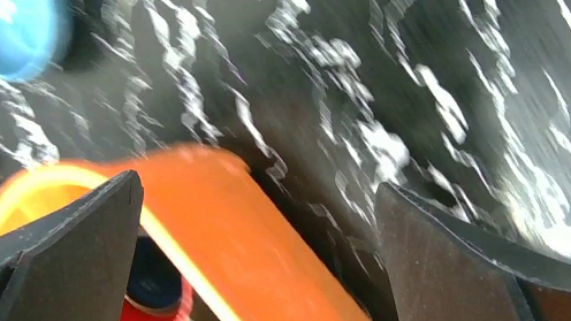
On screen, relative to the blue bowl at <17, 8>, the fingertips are lower.
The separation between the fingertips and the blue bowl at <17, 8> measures 0.409m.
